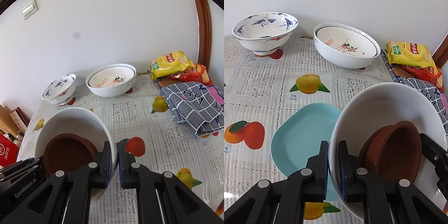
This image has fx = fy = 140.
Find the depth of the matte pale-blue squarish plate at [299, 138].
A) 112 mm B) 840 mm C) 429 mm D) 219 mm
D
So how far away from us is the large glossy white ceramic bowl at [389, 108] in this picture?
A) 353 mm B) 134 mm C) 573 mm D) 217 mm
B
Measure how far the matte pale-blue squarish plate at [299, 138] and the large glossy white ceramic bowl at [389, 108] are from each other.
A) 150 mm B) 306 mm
A
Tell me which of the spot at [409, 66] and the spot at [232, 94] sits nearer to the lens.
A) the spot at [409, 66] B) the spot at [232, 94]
B
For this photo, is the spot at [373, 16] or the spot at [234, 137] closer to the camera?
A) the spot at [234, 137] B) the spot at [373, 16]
A
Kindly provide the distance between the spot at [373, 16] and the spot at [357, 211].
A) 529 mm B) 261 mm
A
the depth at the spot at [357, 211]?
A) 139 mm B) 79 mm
B
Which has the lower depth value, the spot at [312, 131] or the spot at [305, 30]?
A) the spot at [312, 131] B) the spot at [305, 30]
A
